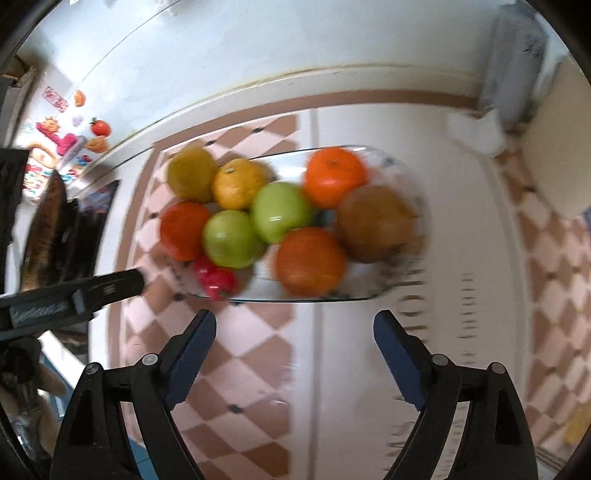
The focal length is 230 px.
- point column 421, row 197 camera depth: 17.8 cm
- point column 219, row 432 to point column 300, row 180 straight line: 29.3 cm
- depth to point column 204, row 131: 32.9 cm
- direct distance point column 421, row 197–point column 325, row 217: 9.4 cm
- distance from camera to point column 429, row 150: 22.0 cm
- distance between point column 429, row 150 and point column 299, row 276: 22.2 cm
